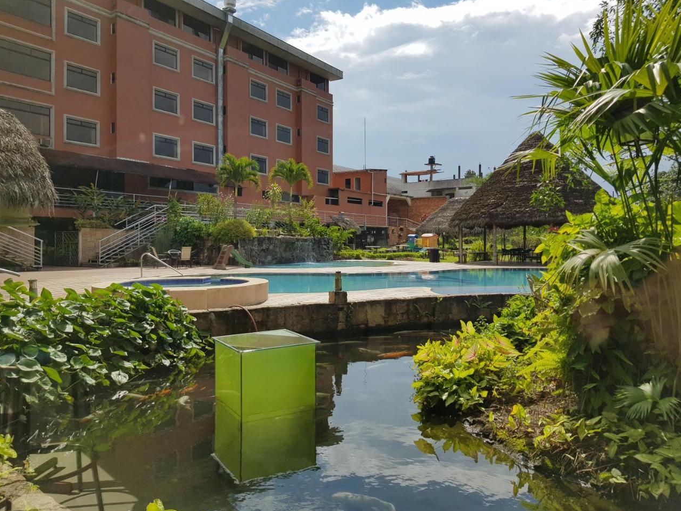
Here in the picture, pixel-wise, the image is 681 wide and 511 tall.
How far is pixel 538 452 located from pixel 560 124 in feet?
8.03

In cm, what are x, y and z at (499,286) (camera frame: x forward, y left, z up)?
(1437, -455, -88)

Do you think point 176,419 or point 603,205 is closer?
point 603,205

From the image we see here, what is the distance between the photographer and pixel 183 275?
12.9 m

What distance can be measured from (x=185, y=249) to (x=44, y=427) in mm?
15881

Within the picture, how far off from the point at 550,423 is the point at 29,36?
80.6 feet

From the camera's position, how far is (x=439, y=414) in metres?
4.88

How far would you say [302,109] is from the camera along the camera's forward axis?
33633 millimetres

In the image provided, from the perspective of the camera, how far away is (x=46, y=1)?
2138cm

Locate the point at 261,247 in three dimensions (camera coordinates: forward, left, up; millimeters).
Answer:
(22489, 3528, 361)

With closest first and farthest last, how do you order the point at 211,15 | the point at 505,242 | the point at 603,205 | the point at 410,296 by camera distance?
the point at 603,205
the point at 410,296
the point at 211,15
the point at 505,242

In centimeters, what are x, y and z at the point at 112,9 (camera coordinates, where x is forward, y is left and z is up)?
(2327, 1057, 1138)

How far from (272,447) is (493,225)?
19.5m

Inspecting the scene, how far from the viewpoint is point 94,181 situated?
912 inches

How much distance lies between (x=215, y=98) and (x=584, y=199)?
19.9m

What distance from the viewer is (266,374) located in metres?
4.08

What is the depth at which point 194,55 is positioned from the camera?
27233 millimetres

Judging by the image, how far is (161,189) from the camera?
2525cm

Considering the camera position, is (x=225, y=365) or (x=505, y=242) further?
(x=505, y=242)

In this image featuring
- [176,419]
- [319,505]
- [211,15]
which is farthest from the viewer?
[211,15]

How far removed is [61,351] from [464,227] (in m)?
20.5

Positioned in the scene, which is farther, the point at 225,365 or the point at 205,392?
the point at 205,392

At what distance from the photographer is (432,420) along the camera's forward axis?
15.6 ft
